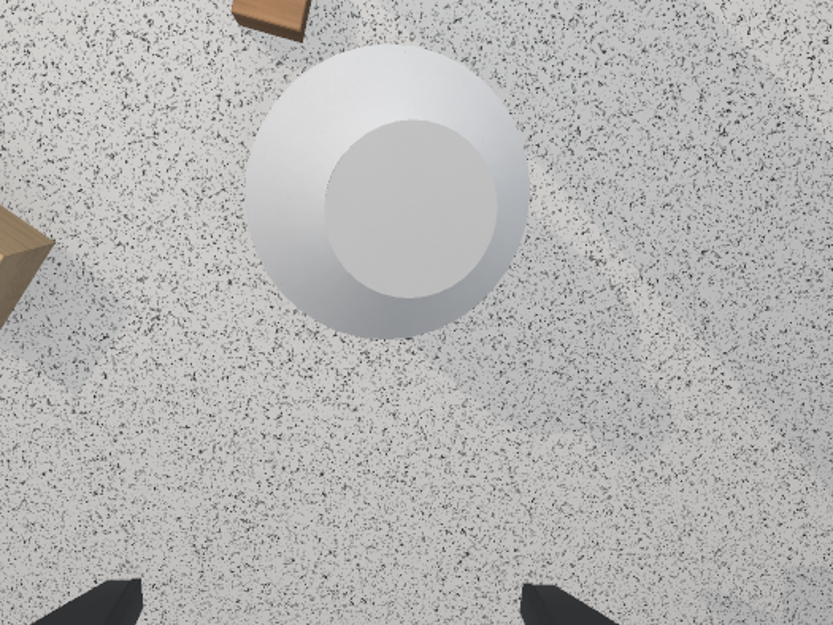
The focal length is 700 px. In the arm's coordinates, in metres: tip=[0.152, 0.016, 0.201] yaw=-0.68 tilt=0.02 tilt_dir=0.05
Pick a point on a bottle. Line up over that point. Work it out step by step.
Bottle: at (387, 191)
Going straight down, the gripper lands at: (330, 333)
Gap right in the image ≈ 0.009 m
Gap up in the image ≈ 0.061 m
Image right, in the arm's axes = (cos(yaw), sin(yaw)) = (cos(-0.68), sin(-0.68)) = (0.778, -0.629)
Image up, in the arm's axes = (-sin(yaw), cos(yaw)) = (0.629, 0.778)
Move = gap right · image right + gap up · image up = 0.009 · (0.778, -0.629) + 0.061 · (0.629, 0.778) = (0.045, 0.042) m
Target = tip + move = (0.152, 0.016) + (0.045, 0.042) = (0.197, 0.058) m
Distance to move = √(0.045² + 0.042²) = 0.062 m
Already lined up (within 0.02 m)? 0.062 ≥ 0.02, so no
